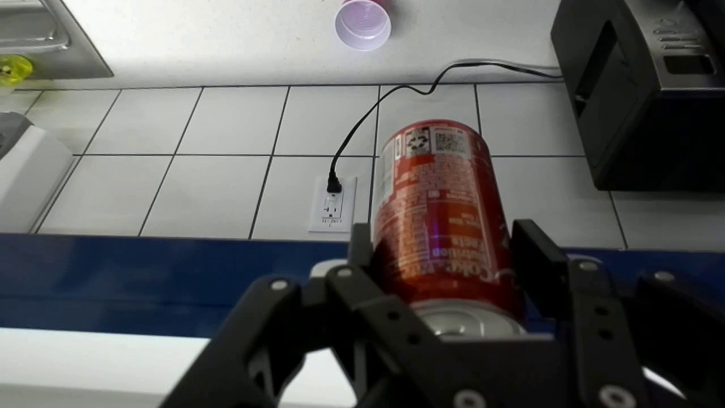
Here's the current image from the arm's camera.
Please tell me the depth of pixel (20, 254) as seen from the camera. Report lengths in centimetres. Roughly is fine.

31cm

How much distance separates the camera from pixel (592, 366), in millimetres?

76mm

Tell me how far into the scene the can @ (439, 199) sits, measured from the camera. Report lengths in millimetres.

152mm

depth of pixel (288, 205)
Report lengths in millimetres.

739mm

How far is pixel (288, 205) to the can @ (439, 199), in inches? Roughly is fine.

24in

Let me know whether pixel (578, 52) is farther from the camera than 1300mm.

no

